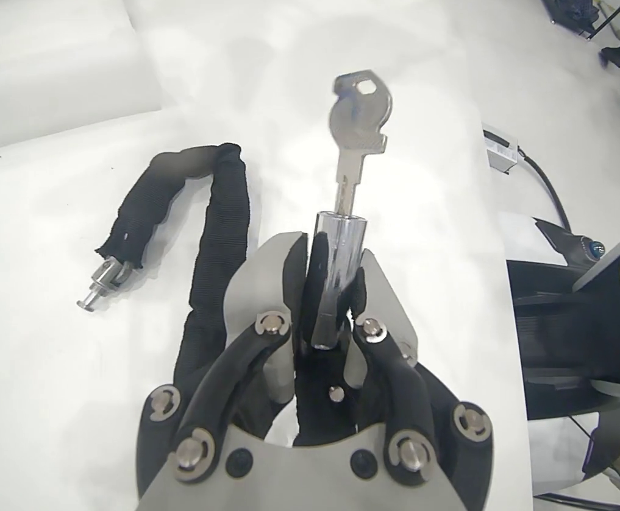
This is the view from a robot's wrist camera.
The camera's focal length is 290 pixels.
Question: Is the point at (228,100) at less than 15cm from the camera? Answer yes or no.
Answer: No.

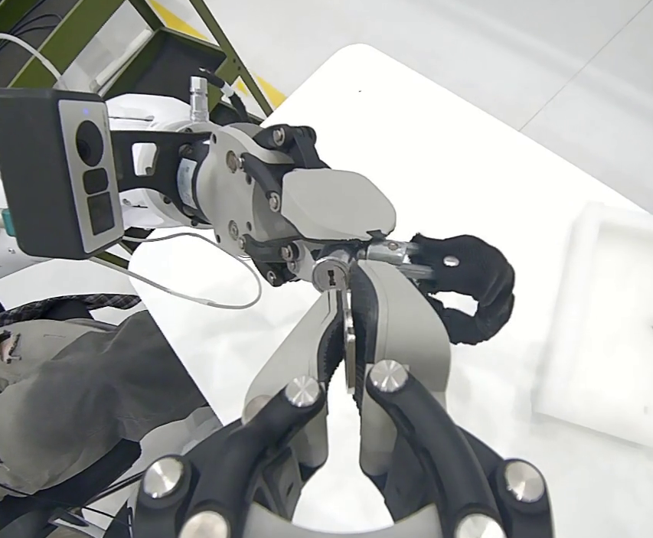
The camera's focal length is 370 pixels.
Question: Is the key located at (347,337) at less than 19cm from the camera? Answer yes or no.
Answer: Yes.

